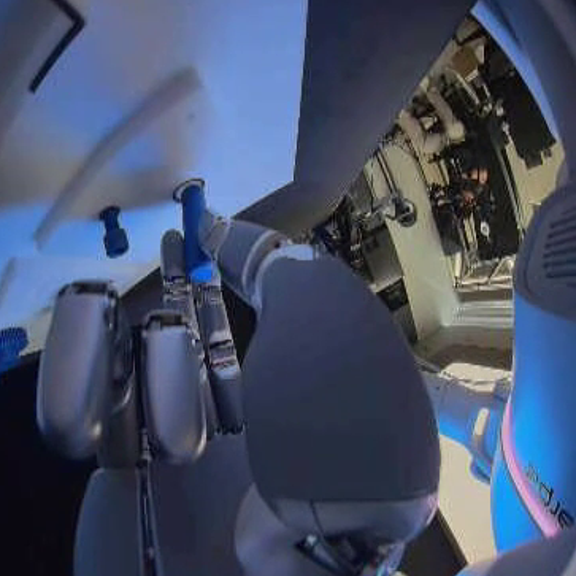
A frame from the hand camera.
Say the depth of the small blue peg at (192, 227). Round it. Reply in plain English.
Depth: 12 cm.

Say the depth of the point at (72, 219). Round it. Reply in plain English.
Depth: 7 cm.

Say the depth of the point at (234, 72). Round it. Reply in plain English.
Depth: 7 cm.

Say the depth of the point at (257, 180). Round it. Reply in plain English.
Depth: 18 cm.

